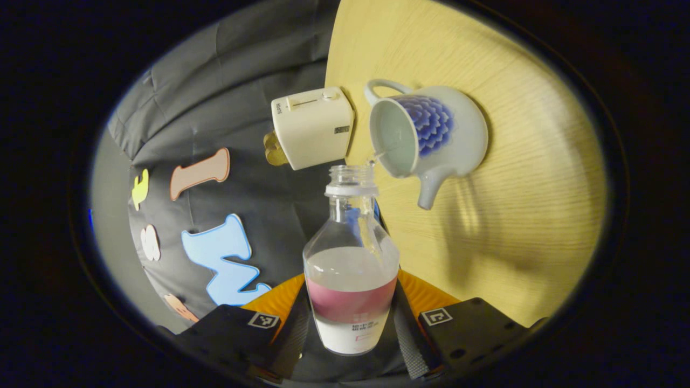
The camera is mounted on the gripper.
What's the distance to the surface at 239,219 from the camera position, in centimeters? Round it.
46 centimetres

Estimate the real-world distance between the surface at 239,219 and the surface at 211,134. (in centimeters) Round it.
42 centimetres

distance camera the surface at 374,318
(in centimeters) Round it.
9 centimetres

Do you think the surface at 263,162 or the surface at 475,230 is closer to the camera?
the surface at 475,230

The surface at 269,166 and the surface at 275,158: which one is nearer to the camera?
the surface at 275,158

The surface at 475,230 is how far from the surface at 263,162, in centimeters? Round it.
57 centimetres

